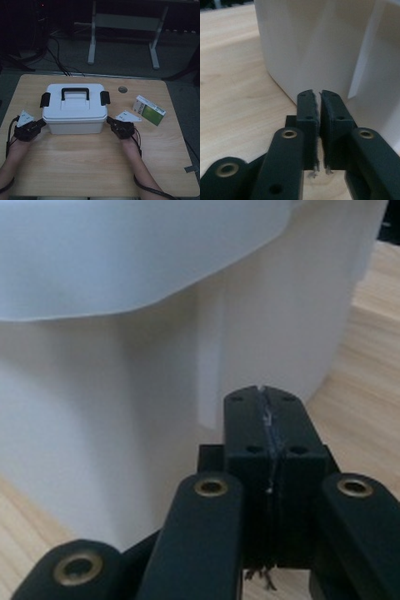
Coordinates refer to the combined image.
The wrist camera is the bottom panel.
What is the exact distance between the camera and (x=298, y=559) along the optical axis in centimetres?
8.1

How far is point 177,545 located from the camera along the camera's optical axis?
59 millimetres

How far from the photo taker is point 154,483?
0.341ft

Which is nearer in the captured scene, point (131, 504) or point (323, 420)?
point (131, 504)

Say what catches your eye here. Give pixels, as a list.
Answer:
- box wall [52,424]

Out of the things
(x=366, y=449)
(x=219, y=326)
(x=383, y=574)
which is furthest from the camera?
(x=366, y=449)

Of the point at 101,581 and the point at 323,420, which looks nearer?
the point at 101,581

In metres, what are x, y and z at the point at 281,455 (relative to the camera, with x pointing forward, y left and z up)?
(0.077, -0.015, -0.010)

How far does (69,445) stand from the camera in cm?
9.1

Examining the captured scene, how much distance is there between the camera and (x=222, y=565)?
0.06 meters

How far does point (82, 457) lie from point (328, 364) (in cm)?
16.0

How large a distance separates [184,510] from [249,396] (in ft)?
0.14

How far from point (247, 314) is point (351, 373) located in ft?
0.51

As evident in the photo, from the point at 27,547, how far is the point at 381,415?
0.569 ft

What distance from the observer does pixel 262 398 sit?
100mm

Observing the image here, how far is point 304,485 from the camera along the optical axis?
0.251ft

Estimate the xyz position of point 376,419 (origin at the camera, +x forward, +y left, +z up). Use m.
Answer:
(0.205, -0.090, -0.010)

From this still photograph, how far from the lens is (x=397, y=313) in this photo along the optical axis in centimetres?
27.9
